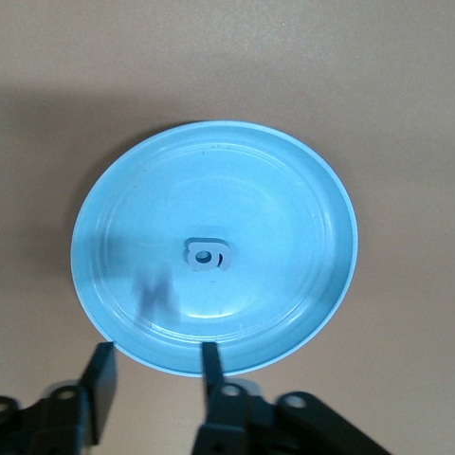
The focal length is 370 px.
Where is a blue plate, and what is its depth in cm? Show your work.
Position in the image: (215, 234)
Edges: (71, 248), (356, 248)
Size in the image = 356 - 71 = 285 px
Physical size ≈ 19.6 cm
Distance from the camera = focal length · physical size / size in the image = 370 · 19.6 / 285 = 25.4 cm
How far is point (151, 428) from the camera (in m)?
0.345
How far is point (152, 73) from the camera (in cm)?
22.8
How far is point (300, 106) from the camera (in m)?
0.240
